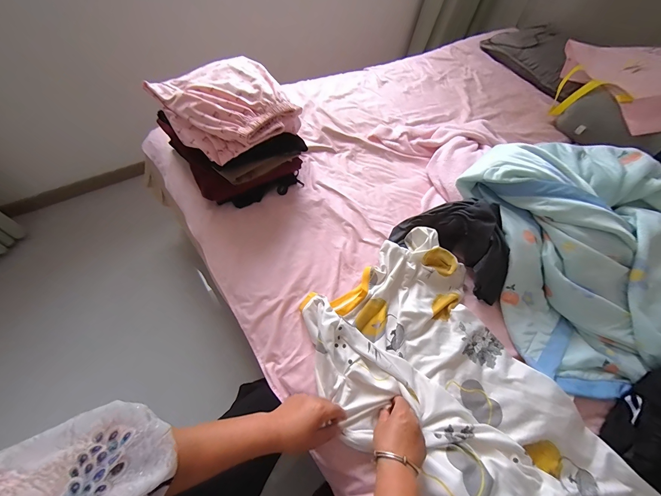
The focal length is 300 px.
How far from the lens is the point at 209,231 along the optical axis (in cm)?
71.1

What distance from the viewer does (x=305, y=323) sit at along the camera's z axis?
1.931ft

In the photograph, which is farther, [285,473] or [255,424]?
[285,473]

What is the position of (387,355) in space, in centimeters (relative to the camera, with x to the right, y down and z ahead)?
(11.2, 20.9, 57.6)

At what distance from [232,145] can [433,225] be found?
1.572 ft

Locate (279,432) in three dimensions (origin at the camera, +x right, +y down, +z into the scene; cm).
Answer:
(-7.3, 26.1, 42.0)

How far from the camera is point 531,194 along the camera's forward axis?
66.3cm

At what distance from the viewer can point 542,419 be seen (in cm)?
52.6

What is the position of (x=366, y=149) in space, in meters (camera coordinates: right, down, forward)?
(0.110, -0.297, 0.894)

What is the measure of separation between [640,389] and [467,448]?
0.41m

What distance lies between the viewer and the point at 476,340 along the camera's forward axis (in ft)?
2.00

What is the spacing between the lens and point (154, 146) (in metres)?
0.83

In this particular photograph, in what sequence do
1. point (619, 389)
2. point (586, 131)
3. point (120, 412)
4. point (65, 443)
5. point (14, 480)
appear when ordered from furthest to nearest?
point (586, 131)
point (619, 389)
point (120, 412)
point (65, 443)
point (14, 480)

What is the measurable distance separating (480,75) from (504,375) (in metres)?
1.22

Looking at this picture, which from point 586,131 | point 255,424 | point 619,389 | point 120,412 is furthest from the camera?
point 586,131

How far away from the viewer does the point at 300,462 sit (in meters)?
1.26

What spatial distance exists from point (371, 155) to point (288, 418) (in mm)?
722

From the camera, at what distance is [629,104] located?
3.054ft

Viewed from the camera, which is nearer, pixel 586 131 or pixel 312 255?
pixel 312 255

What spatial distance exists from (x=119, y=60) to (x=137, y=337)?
3.643ft

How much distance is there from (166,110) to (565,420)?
957mm

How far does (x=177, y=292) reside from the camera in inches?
52.48

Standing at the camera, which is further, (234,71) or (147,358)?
(147,358)
